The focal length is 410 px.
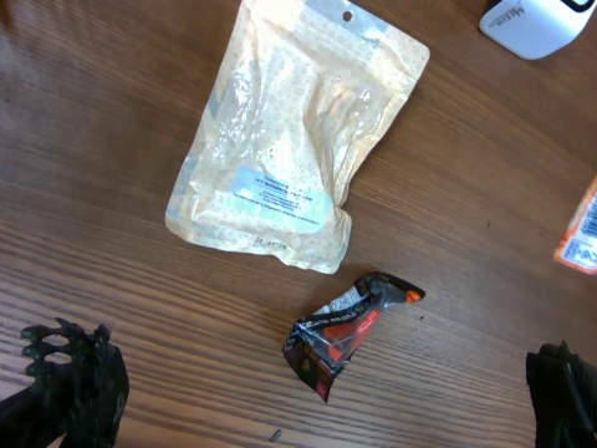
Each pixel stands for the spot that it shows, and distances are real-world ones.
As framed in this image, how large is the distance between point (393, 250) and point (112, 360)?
1.043ft

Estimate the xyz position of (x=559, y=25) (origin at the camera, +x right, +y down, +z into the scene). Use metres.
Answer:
(0.248, -0.189, 0.362)

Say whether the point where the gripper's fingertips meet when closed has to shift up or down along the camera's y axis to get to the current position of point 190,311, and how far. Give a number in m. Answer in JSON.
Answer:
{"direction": "down", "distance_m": 0.036}

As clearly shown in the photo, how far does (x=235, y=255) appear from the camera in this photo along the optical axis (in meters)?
0.338

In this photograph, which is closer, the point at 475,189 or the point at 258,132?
the point at 258,132

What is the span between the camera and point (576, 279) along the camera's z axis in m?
0.461

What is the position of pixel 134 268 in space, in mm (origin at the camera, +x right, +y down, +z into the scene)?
(-123, 33, 316)

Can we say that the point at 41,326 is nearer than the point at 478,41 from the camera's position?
Yes

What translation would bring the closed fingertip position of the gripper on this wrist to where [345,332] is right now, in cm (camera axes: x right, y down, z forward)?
(3.3, 5.8, 24.5)

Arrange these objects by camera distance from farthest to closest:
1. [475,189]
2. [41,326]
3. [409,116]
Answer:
[475,189] > [409,116] > [41,326]

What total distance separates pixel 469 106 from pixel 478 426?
34.5 centimetres

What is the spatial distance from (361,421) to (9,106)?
382 mm

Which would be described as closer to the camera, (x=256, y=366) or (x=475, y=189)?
(x=256, y=366)

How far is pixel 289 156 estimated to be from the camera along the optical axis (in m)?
0.316

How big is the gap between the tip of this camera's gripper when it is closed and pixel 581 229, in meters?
0.197

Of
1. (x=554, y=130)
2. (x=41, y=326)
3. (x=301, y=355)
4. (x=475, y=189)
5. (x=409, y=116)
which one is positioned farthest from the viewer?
(x=554, y=130)

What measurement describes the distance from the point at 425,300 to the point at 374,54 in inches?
9.33

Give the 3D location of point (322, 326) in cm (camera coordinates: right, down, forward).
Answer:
(2.1, 8.6, 33.7)

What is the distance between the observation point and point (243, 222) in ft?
1.031

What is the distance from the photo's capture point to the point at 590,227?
0.695 feet

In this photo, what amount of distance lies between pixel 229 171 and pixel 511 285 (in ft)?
1.084

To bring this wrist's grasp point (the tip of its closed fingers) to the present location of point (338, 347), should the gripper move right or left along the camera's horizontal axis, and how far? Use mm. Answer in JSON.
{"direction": "right", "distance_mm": 27}

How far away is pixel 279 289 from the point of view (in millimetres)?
351

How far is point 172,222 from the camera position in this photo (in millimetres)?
308

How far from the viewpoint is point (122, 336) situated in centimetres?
31.6

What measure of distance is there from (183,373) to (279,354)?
7.9 centimetres

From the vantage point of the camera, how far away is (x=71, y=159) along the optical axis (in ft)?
0.986
